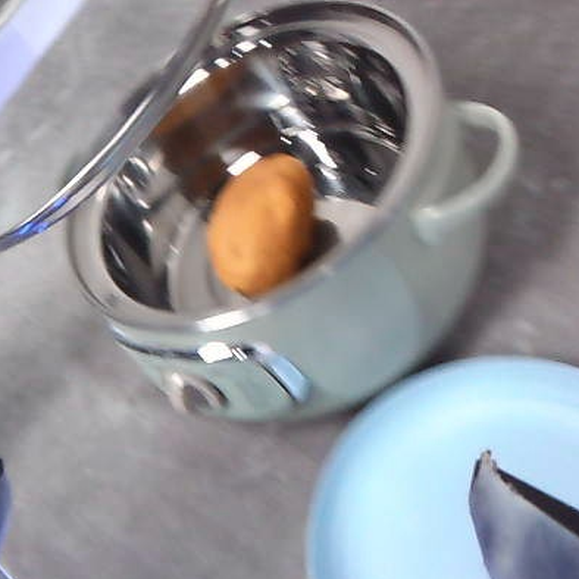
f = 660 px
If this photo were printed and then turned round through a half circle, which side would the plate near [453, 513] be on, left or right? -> left
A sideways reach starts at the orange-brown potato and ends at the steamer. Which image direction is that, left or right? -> right
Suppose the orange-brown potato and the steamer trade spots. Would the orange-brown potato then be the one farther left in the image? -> no
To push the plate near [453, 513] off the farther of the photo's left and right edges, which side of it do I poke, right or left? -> right
